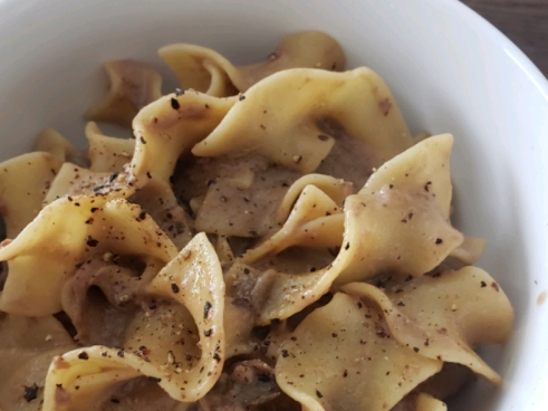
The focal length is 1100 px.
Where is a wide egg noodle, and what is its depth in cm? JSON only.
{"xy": [301, 113], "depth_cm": 27.4}
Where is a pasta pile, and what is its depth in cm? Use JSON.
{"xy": [226, 308], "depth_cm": 24.1}
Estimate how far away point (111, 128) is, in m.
0.303
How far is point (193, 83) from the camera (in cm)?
29.2
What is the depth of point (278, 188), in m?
0.269
